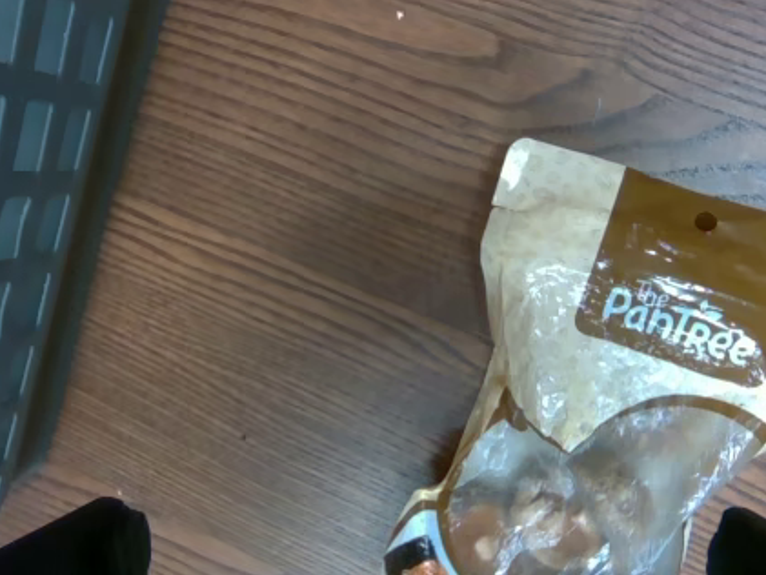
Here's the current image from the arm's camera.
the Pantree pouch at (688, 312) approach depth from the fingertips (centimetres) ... 12
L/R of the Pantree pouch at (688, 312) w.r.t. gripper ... right
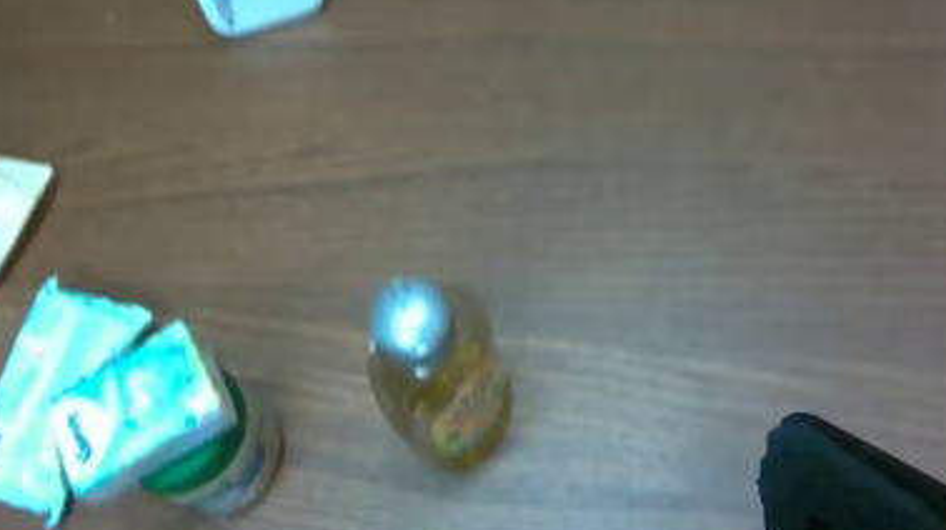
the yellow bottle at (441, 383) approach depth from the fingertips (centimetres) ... 19
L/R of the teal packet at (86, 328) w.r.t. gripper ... left
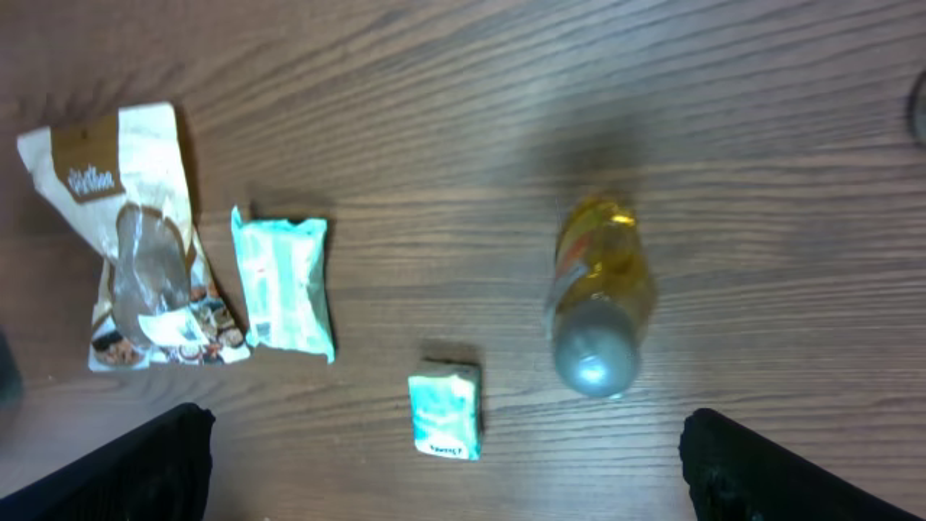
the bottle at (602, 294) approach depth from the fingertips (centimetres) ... 9
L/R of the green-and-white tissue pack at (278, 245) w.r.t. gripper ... left
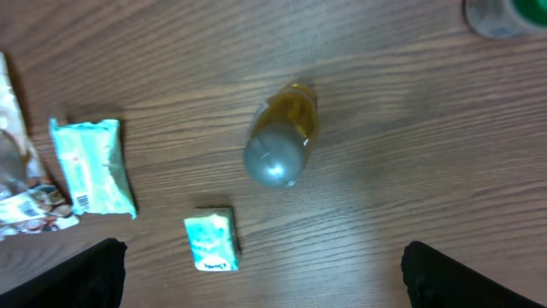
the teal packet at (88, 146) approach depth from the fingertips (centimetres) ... 21
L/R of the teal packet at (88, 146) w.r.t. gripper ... left
